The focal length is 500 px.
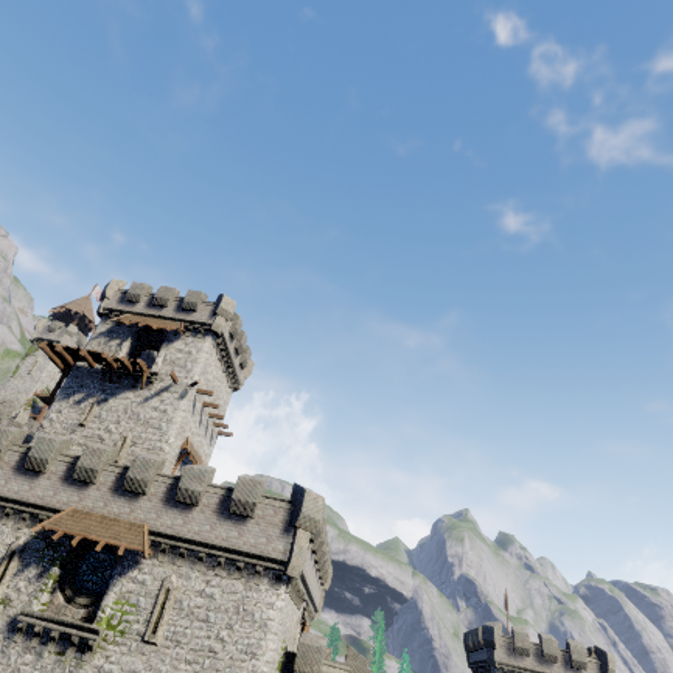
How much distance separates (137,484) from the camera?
2736cm

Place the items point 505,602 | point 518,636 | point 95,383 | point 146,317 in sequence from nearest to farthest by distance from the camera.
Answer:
1. point 95,383
2. point 146,317
3. point 518,636
4. point 505,602

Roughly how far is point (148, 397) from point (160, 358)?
318 centimetres

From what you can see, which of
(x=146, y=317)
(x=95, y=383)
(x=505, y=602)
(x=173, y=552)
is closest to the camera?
(x=173, y=552)

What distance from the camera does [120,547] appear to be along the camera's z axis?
83.0 feet

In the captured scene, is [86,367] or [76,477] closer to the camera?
[76,477]

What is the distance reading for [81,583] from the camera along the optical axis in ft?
86.7

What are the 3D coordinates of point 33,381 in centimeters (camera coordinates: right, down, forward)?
(-4462, 639, 7240)

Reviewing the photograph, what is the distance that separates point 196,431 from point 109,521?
13552mm

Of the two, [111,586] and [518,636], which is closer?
[111,586]

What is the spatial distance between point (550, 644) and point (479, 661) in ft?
25.6

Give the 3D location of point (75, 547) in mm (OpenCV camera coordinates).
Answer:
(-13655, 10840, 26726)

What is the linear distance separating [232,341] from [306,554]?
20262mm

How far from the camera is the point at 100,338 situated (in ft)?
131

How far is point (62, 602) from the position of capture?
2552cm

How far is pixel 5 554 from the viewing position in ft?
86.3

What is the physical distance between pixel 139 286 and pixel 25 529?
66.6 ft

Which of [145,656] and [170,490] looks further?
[170,490]

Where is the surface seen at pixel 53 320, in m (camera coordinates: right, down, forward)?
(-44.78, -2.62, 76.90)

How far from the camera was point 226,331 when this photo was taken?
41504mm

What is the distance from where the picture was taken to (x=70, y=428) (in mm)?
35749

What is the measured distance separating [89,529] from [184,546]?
4.92 meters

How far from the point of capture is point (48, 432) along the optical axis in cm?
3557
